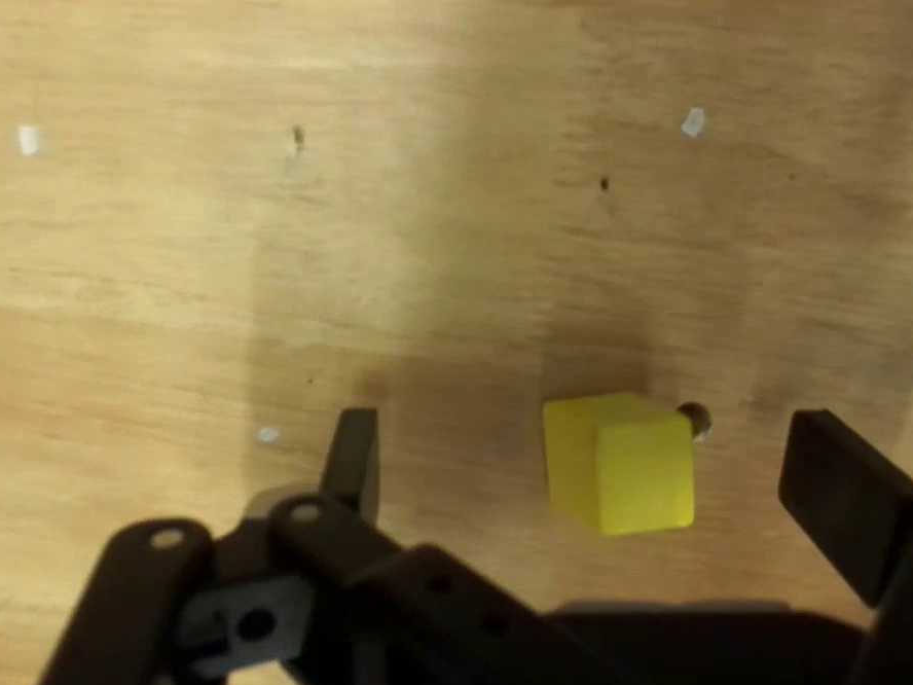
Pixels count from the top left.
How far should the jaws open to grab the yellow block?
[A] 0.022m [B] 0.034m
B

